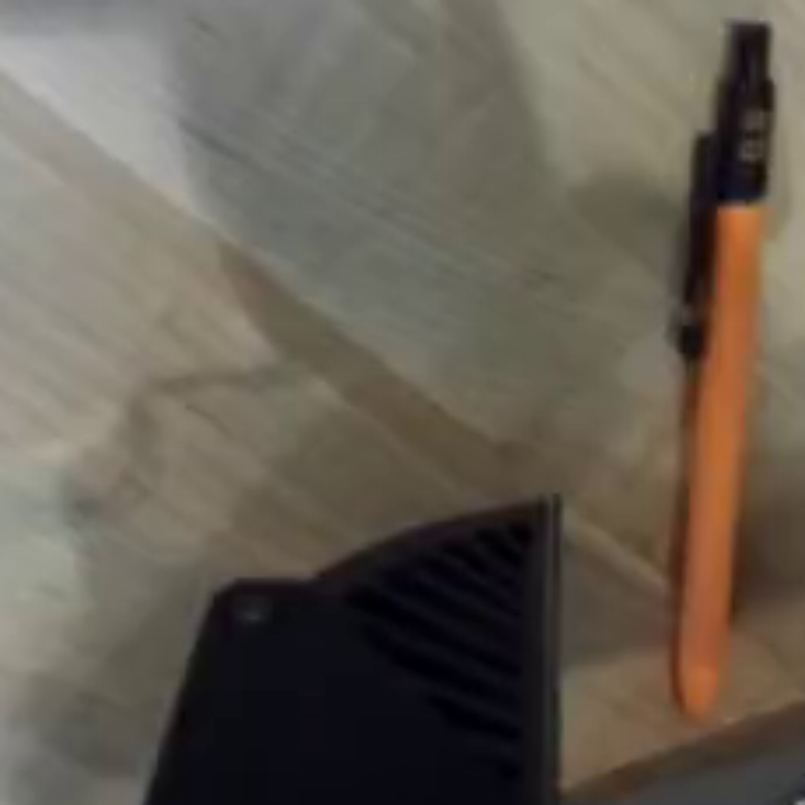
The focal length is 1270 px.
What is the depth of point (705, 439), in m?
0.258
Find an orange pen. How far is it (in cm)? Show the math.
Position in the image: (736, 145)
Endpoints: (691, 715), (742, 21)
Span in pixels = √((742 - 691)² + (715 - 21)²) = 696 px
True span ≈ 14.4 cm
Depth = focal length · true span / span in pixels = 1270 · 14.4 / 696 = 26.3 cm
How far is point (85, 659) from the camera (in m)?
0.227
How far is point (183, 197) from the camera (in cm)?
21.1
